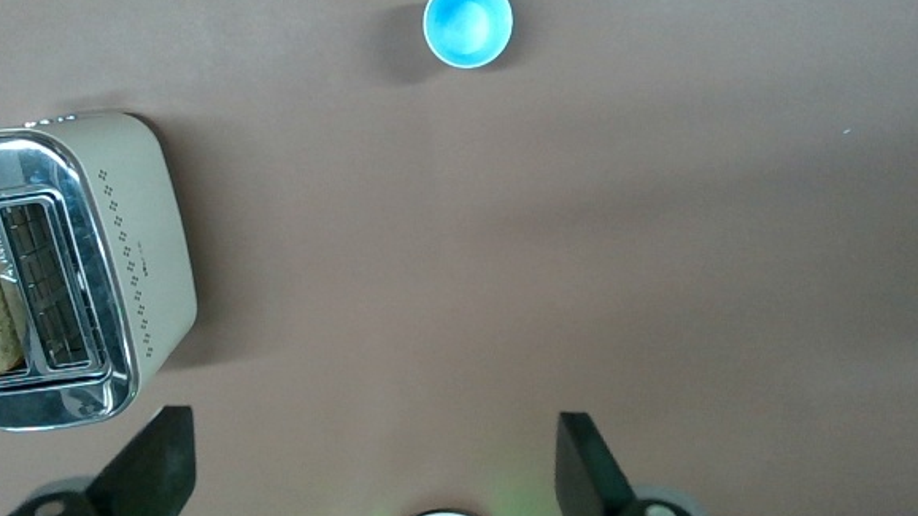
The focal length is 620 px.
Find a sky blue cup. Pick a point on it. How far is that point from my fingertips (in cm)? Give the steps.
Where the fingertips would meet: pixel (376, 445), depth ~ 16.4 cm
Sky blue cup: pixel (467, 15), depth ~ 58.7 cm
Ahead = object depth - fingertip depth = 58.7 - 16.4 = 42.3 cm
Right of the fingertips ~ 6.1 cm
Down from the fingertips ~ -25.2 cm
Total distance = sqrt(ahead**2 + right**2 + down**2) = sqrt(42.3**2 + 6.1**2 + (-25.2)**2) = 49.6 cm
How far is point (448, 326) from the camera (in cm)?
68.8
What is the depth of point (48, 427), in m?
0.515
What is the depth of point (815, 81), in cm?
63.2
